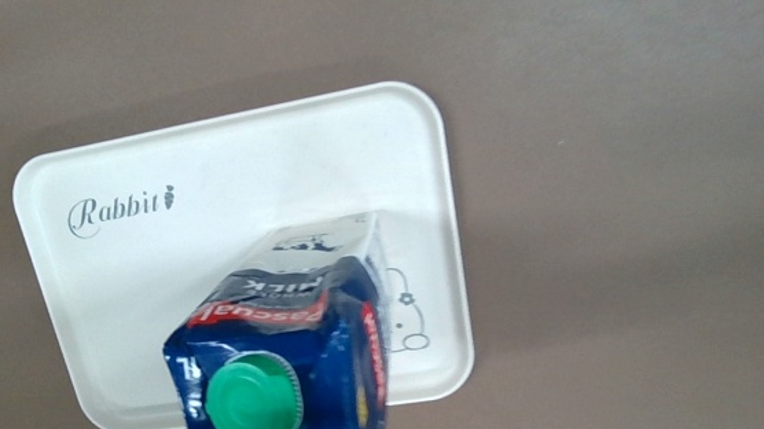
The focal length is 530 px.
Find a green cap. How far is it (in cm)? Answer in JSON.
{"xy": [252, 395], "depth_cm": 16.5}
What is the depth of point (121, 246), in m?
0.384
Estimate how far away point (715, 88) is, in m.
0.321
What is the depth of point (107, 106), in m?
0.364
